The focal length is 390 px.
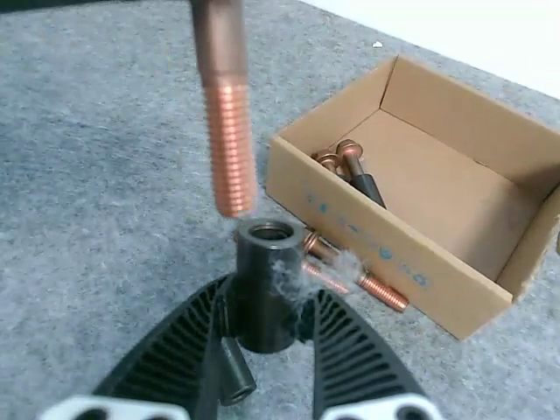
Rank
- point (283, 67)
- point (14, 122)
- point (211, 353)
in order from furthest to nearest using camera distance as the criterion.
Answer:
point (283, 67) > point (14, 122) > point (211, 353)

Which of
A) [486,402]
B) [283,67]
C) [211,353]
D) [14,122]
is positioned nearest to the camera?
[211,353]

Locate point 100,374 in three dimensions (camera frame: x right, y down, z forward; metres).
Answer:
(-0.092, 0.079, 0.191)

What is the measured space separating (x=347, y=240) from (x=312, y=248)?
0.070 feet

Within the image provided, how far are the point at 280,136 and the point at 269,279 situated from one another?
0.142 meters

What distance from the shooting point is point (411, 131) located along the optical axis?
0.328 metres

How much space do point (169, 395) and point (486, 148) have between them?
29.4 cm

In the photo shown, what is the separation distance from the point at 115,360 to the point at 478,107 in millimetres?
284

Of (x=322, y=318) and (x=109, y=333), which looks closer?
(x=322, y=318)

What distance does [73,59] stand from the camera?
13.54 inches

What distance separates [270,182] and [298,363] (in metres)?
0.112

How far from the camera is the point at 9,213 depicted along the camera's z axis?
0.240 m

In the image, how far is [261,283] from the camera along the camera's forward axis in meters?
0.106

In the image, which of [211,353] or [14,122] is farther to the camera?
[14,122]

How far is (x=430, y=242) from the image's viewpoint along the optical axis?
0.644 ft

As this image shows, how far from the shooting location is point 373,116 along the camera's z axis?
33.5 cm

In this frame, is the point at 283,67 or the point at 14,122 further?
the point at 283,67

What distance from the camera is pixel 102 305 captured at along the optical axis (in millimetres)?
211

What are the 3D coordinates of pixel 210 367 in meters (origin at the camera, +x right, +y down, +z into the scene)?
(-0.019, 0.036, 0.092)

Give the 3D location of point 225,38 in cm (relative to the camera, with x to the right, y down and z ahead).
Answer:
(-1.2, -3.2, 7.5)

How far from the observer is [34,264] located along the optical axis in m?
0.222

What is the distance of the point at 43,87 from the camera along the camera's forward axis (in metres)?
0.316

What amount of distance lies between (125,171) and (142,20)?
210 mm
